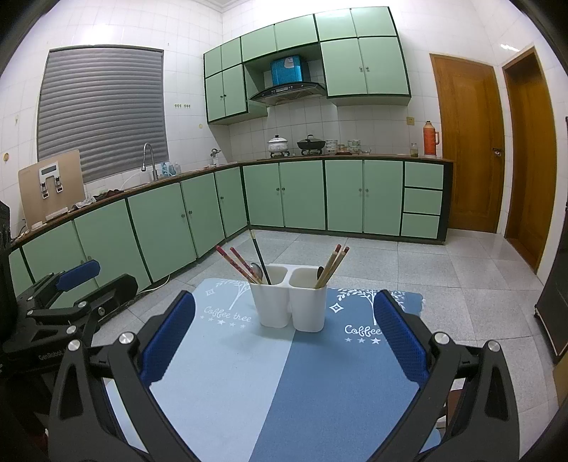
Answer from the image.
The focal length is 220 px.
<question>Could you check if the point at (397,310) is closer to the camera than 0.2 m? Return JSON.</question>
<answer>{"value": true}</answer>
<question>Could you check if the point at (278,261) is closer to the camera than 0.87 m? Return JSON.</question>
<answer>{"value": false}</answer>
<question>Could you check if the point at (179,123) is closer to the camera than 5 m? Return JSON.</question>
<answer>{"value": true}</answer>
